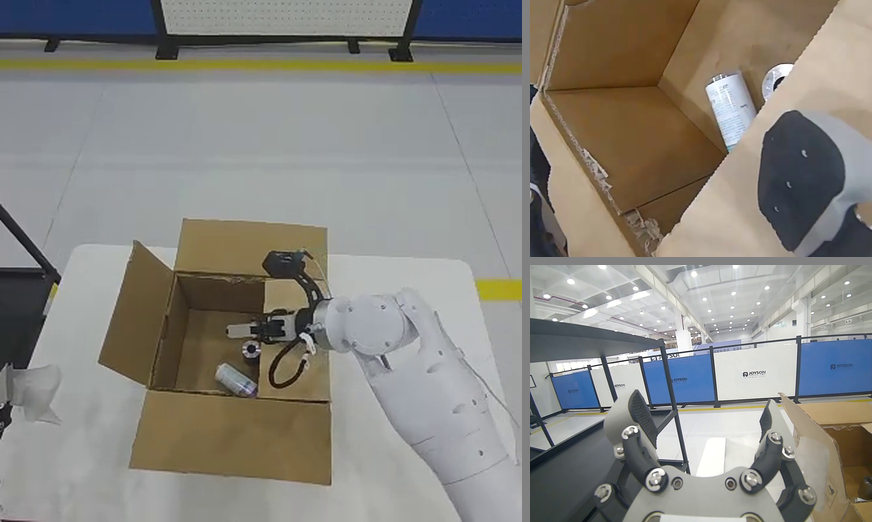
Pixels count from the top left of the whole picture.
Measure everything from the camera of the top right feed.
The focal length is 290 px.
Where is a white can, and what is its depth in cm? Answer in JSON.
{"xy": [730, 116], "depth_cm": 27.4}
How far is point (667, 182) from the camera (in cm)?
25.6
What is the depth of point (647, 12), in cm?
29.4
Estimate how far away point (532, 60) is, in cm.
26.0
